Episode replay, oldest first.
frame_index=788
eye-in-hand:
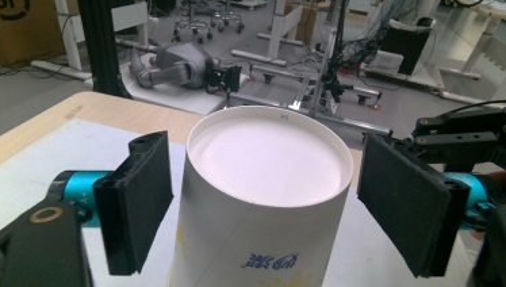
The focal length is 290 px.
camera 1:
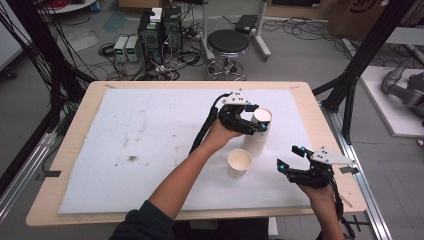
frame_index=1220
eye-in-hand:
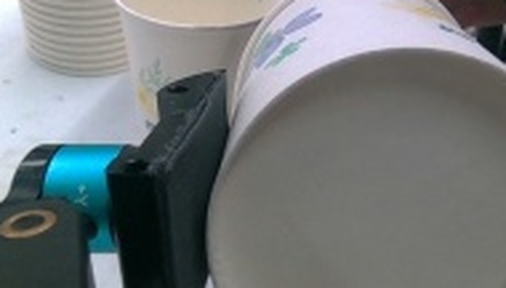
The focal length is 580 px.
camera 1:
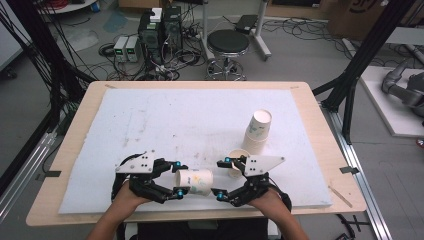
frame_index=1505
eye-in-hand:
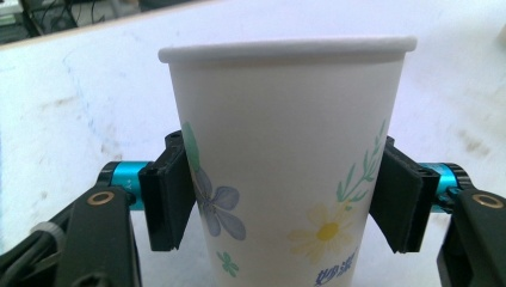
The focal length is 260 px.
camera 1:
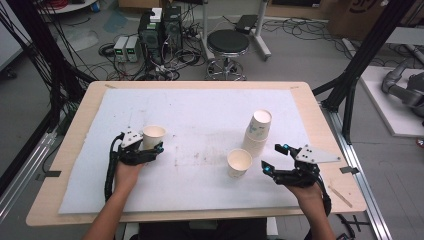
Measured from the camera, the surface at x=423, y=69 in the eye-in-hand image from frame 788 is 2.7 m away.
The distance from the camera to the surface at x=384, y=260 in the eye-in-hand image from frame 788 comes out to 0.3 m.
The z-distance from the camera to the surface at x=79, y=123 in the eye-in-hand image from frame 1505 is 0.2 m.
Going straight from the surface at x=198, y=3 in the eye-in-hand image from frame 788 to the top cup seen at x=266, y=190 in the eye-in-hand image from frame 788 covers 3.8 m.
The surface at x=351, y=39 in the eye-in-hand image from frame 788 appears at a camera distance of 2.8 m.
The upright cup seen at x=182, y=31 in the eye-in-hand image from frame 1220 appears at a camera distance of 0.2 m.
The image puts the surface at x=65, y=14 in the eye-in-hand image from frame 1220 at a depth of 0.3 m.
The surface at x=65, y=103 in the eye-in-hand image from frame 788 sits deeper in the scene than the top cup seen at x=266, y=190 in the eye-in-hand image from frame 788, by 0.4 m.
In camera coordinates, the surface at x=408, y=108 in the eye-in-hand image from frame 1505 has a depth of 0.2 m.
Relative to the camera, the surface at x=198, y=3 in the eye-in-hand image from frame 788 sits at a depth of 3.5 m.
